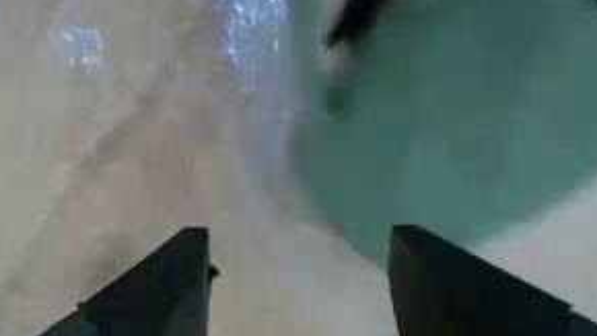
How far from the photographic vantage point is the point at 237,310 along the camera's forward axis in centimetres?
26.3

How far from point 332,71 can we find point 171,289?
134mm

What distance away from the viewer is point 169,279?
0.270 feet

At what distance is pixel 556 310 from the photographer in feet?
0.253

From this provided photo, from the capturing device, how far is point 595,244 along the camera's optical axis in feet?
1.032

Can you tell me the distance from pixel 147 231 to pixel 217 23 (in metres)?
0.090

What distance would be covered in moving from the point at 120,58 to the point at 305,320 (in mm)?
128

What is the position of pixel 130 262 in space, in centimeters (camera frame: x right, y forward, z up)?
(-6.5, 25.3, -3.7)

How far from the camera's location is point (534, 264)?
0.998 ft

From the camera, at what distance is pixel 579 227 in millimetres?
313

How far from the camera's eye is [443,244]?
0.324 ft

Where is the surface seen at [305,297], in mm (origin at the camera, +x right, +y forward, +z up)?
(2, 272, -52)

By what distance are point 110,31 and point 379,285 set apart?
5.94 inches

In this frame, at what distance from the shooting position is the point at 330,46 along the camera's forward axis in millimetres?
200
